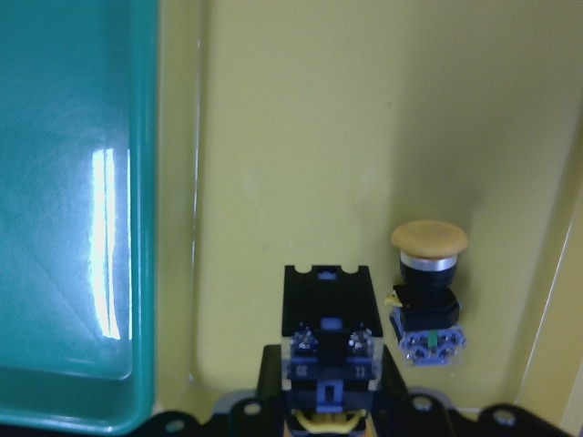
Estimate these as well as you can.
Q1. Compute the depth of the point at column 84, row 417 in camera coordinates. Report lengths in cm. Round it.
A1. 25 cm

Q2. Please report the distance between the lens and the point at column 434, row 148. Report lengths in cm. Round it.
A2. 23 cm

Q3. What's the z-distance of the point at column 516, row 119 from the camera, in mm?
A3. 226 mm

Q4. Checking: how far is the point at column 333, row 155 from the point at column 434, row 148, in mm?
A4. 55 mm

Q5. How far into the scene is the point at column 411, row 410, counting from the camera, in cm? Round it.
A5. 11 cm

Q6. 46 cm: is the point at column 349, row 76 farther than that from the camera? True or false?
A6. false

